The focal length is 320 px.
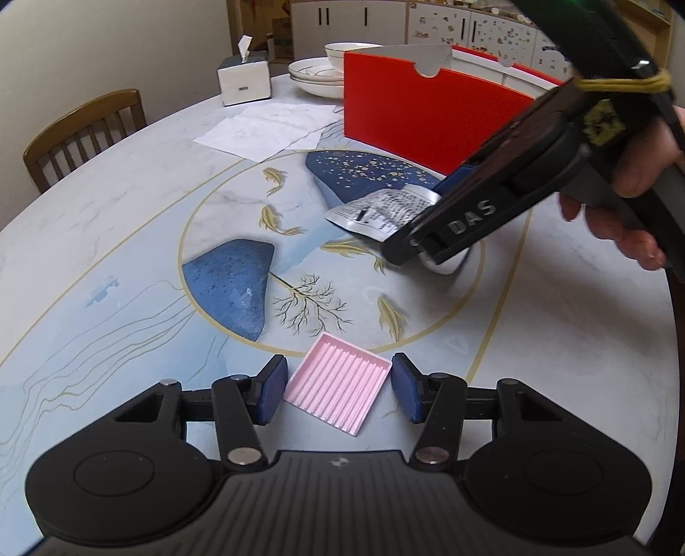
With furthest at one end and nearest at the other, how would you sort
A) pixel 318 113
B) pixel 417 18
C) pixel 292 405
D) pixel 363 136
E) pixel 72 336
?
pixel 417 18
pixel 318 113
pixel 363 136
pixel 72 336
pixel 292 405

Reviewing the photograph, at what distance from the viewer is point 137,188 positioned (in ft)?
0.993

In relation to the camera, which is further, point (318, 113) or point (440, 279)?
point (318, 113)

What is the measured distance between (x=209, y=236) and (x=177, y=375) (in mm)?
120

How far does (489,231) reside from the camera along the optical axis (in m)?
0.120

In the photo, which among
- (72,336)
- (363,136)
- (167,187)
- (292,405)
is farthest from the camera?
(363,136)

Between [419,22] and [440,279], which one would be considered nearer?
[440,279]

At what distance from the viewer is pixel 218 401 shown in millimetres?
84

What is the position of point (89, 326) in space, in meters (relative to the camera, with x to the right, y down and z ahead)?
(-0.186, 0.031, 0.185)

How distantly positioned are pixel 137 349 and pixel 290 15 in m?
2.801

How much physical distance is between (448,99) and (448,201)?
0.593ft

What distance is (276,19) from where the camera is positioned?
2015 millimetres

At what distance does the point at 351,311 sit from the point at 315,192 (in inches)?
5.25

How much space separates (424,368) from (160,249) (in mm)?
218

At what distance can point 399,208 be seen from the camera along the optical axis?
0.739 ft

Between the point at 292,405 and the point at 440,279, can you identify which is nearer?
the point at 292,405

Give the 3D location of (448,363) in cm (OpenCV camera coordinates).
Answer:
(6.2, 4.4, 17.1)

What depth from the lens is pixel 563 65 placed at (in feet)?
3.724

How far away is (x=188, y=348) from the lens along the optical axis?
177 mm

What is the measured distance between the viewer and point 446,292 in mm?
204

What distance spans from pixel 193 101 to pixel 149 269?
3.882 ft

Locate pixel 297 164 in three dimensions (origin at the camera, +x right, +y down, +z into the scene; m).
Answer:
(-0.043, -0.125, 0.314)

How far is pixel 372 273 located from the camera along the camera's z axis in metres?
0.214
